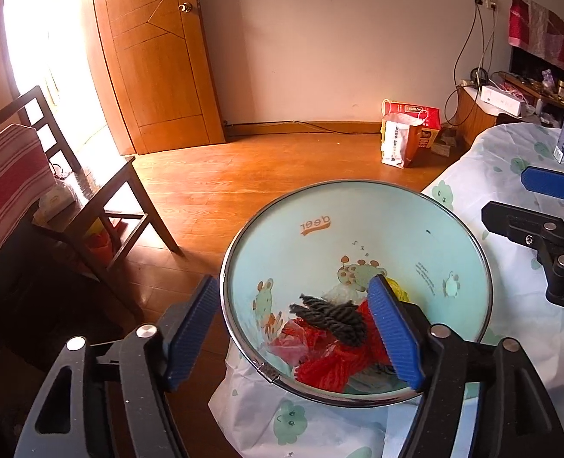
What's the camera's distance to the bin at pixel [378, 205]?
27.9 cm
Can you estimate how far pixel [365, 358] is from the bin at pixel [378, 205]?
17.0 cm
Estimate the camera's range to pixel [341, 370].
23.4 cm
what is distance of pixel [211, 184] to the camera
140.3 cm
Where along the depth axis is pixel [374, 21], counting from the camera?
110.3 cm
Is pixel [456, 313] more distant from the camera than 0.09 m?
Yep
